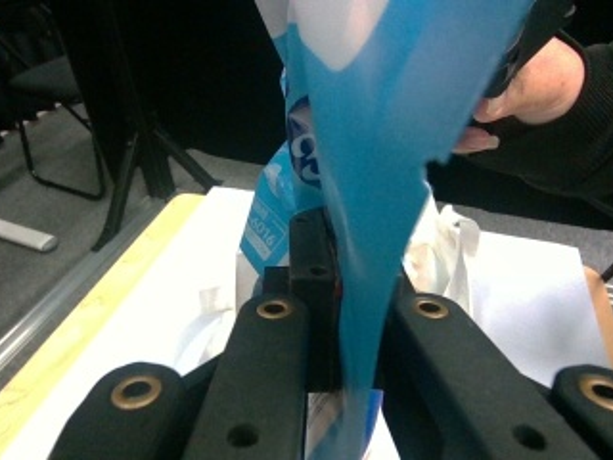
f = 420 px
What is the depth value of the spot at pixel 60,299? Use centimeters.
126.4 centimeters

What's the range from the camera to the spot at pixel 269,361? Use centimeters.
6.1 centimeters

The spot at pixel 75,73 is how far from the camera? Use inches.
48.7 inches

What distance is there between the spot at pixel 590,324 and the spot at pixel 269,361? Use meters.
0.497 meters

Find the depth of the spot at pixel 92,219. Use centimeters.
155.6 centimeters

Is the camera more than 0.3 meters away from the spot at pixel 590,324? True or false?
true

